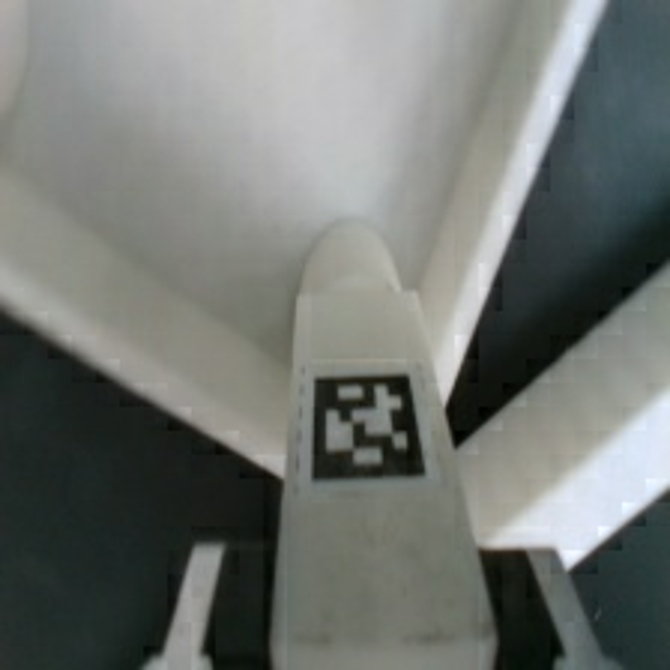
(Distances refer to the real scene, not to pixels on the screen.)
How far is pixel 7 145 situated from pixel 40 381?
4.4cm

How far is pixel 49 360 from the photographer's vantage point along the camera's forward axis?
0.153m

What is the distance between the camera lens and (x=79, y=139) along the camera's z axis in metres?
0.138

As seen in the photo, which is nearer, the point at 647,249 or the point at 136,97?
the point at 136,97

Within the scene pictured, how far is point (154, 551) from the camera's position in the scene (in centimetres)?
17.4

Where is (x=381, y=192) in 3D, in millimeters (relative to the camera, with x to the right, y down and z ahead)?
(13, -24, 146)

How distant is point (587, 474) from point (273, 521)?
0.105 meters

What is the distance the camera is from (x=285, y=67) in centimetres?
13.6

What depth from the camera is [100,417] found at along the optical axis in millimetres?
159

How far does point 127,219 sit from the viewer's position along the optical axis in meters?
0.144

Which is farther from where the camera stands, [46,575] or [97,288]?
[46,575]

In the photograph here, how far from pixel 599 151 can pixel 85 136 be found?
0.510 ft

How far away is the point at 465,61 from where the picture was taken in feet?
0.454

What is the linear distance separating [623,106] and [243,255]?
0.120 meters

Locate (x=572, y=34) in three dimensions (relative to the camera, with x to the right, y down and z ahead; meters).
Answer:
(0.067, -0.048, 0.137)

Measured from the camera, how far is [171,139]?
5.48 inches

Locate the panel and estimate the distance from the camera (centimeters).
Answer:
(180, 151), 14.0 centimeters
